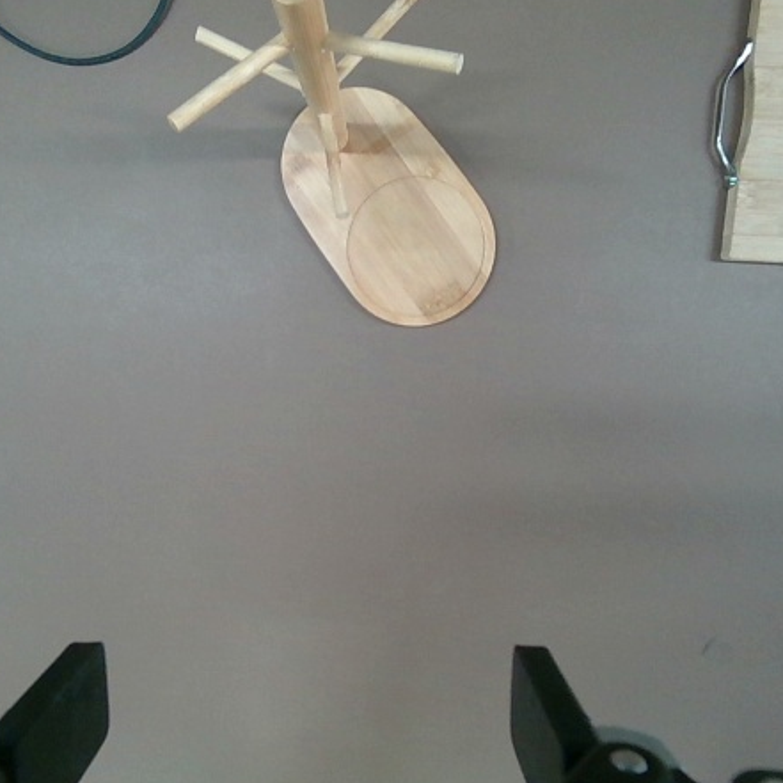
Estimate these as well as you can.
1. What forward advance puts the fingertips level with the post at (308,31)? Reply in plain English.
Along the gripper's pointing direction, the post at (308,31) lies ahead of the fingertips by 205 millimeters.
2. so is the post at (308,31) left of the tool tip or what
Yes.
